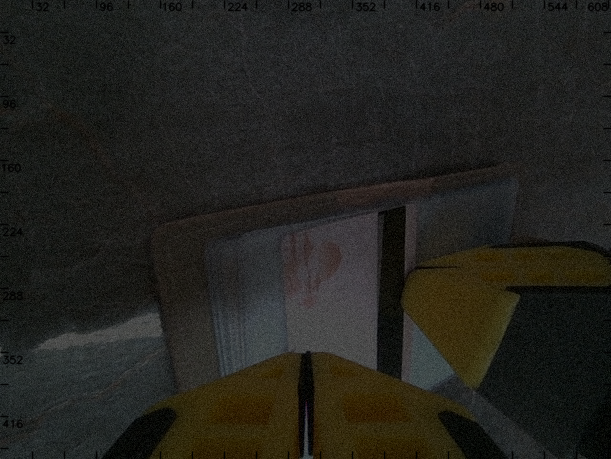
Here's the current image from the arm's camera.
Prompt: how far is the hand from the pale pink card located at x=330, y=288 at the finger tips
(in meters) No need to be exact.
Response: Distance from the claw tips to the pale pink card located at x=330, y=288 is estimated at 0.04 m.

